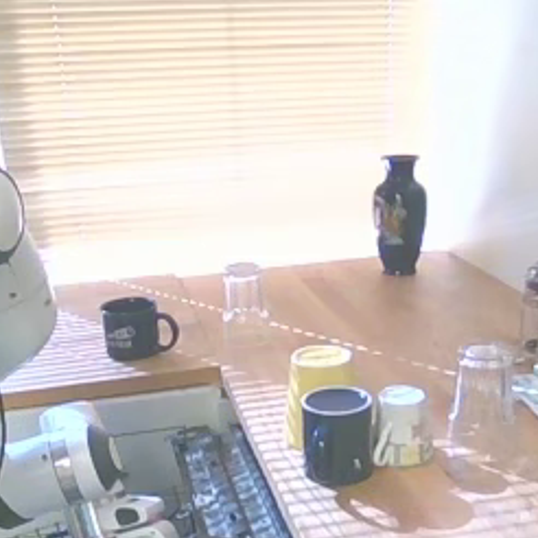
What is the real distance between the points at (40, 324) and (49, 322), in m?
0.013
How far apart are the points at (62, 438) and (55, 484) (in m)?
0.056
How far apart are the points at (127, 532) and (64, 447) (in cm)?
15.7
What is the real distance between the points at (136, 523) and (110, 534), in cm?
4.7
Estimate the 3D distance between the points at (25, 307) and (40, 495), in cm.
25.5
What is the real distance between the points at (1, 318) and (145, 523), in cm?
35.7
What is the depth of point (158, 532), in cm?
109.9
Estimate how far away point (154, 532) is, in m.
1.098
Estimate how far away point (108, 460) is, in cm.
103.8
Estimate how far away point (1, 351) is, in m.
0.892
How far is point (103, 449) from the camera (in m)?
1.036
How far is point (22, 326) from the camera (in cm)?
88.1
